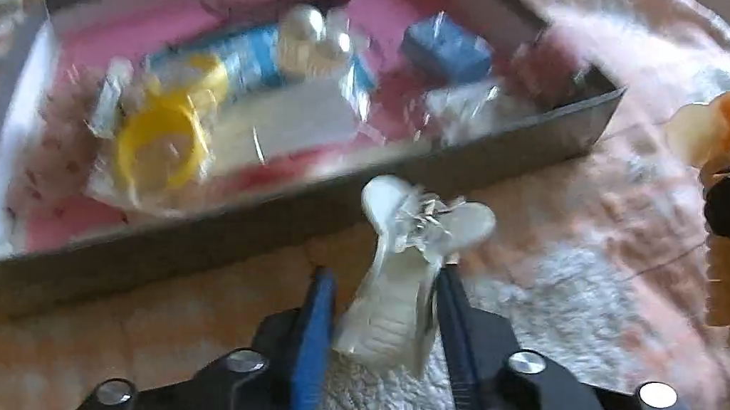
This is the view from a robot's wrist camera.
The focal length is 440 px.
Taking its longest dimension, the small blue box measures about forty-seven millimetres.
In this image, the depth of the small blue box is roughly two hundred eighteen millimetres.
